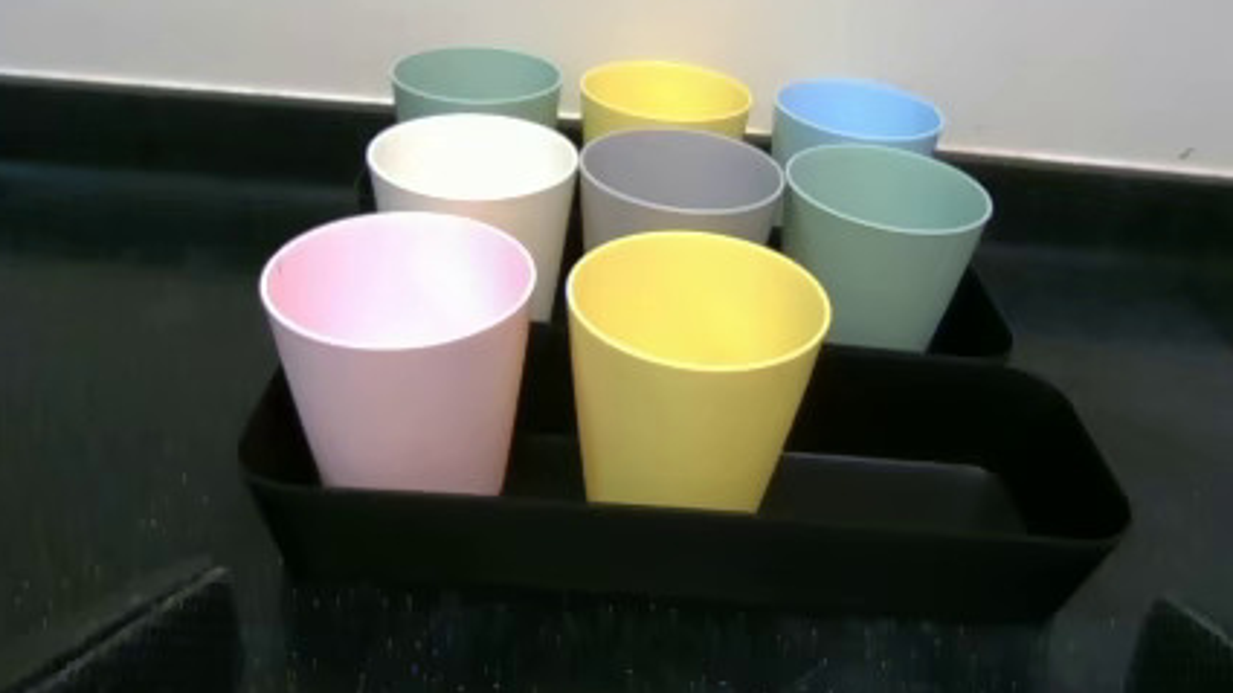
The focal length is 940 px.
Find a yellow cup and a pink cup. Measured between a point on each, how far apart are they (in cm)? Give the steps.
Yellow cup: at (697, 305), depth ≈ 29.6 cm
Pink cup: at (396, 288), depth ≈ 29.5 cm
Gap in the image plane ≈ 9.5 cm
Depth gap = 29.6 - 29.5 = 0.1 cm
Total distance = √(gap in the image plane² + depth gap²) = √(9.5² + 0.1²) = 9.5 cm
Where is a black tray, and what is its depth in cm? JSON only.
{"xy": [976, 546], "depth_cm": 25.4}
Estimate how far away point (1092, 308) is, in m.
0.451
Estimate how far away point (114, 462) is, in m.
0.315
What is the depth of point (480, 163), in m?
0.376
